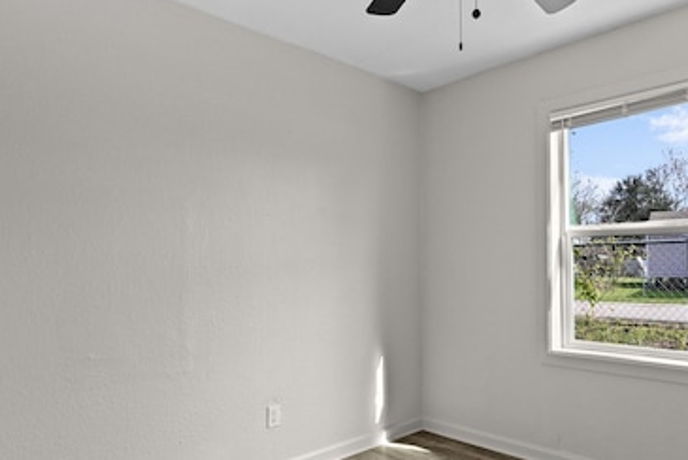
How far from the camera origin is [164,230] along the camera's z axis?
8.80 feet

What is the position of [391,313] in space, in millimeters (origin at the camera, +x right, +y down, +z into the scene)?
(339, 580, 3555)

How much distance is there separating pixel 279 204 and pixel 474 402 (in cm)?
176

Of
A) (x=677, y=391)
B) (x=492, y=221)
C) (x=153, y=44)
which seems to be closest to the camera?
(x=677, y=391)

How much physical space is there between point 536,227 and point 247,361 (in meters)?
1.81

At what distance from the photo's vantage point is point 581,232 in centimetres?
291

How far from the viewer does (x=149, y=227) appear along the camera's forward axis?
2.64 metres

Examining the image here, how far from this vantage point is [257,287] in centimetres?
295

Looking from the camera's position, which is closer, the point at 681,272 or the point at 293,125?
the point at 681,272

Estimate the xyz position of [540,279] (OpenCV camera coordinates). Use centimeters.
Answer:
(118, 30, 298)

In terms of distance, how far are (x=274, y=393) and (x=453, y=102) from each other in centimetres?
221

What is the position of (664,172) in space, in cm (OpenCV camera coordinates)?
(168, -31, 255)

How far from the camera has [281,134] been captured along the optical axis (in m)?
3.12

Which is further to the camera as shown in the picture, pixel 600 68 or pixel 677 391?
pixel 600 68

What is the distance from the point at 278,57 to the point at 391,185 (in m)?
1.06

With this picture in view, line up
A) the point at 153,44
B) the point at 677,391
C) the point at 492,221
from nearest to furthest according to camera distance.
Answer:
1. the point at 677,391
2. the point at 153,44
3. the point at 492,221

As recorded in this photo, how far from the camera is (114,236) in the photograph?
100 inches

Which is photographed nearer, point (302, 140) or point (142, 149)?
point (142, 149)

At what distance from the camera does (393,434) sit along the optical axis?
3.47m

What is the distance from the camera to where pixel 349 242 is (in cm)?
337

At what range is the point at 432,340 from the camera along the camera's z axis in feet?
11.9

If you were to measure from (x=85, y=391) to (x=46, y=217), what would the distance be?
0.74 metres

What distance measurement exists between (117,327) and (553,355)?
224 cm
